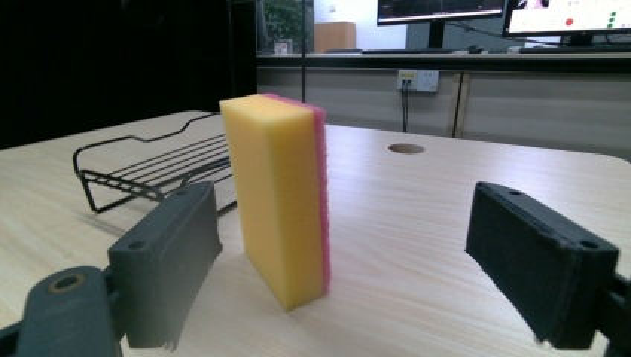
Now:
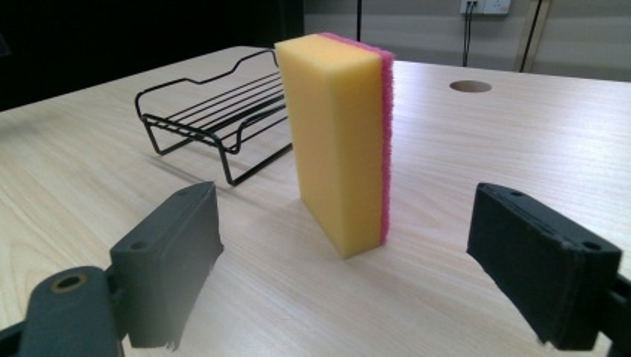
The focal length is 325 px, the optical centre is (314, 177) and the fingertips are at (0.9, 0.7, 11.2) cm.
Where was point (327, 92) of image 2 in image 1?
[265, 141]
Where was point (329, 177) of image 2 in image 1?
[269, 225]
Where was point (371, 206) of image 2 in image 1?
[311, 253]
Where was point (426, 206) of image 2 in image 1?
[368, 255]
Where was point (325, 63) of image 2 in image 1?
[263, 116]
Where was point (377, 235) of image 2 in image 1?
[319, 283]
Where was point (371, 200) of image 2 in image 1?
[310, 246]
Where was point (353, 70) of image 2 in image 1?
[288, 122]
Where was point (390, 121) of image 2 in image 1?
[325, 170]
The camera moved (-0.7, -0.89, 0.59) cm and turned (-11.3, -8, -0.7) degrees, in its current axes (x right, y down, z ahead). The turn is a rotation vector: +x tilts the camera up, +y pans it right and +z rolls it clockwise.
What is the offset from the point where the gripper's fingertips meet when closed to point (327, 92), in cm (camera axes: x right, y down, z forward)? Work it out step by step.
Match in image 1: (265, 141)
Lens distortion: small
With the camera's turn undone = (265, 141) rotated by (11.3, 8, 0.7) degrees = (311, 74)
Shift in y = 74 - 92 = -18 px
Pixels from centre = 74 - 177 = -103 px
Depth = (focal length × move down - pixels from centre × move ahead) / shift = (325 × (-0.89) - (-103) × 0.59) / (-18) = (-289.25 - (-60.77)) / (-18) = -228.48 / (-18) = 12.7 cm
Right of the camera = (x - centre x) × depth / focal length = (327 - 314) × 12.7 / 325 = 0.5 cm
Down from the camera = (y - centre y) × depth / focal length = (92 - 177) × 12.7 / 325 = -3.3 cm
From the fingertips = (right, down, depth) - fingertips = (0.5, -3.3, 12.7) - (0.9, 0.7, 11.2) = (-0.4, -4.0, 1.5) cm
If I closed now, would that point be between the fingertips? no
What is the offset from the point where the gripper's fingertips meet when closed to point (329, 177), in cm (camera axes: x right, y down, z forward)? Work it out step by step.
Match in image 1: (269, 225)
Lens distortion: small
With the camera's turn undone = (269, 225) rotated by (11.3, 8, 0.7) degrees = (315, 160)
Shift in y = 160 - 177 = -17 px
Pixels from centre = 160 - 177 = -17 px
Depth = (focal length × move down - pixels from centre × move ahead) / shift = (325 × (-0.89) - (-17) × 0.59) / (-17) = (-289.25 - (-10.03)) / (-17) = -279.22 / (-17) = 16.4 cm
Right of the camera = (x - centre x) × depth / focal length = (329 - 314) × 16.4 / 325 = 0.8 cm
Down from the camera = (y - centre y) × depth / focal length = (177 - 177) × 16.4 / 325 = 0.0 cm
From the fingertips = (right, down, depth) - fingertips = (0.8, 0.0, 16.4) - (0.9, 0.7, 11.2) = (-0.1, -0.7, 5.2) cm
If I closed now, would that point be between the fingertips? no
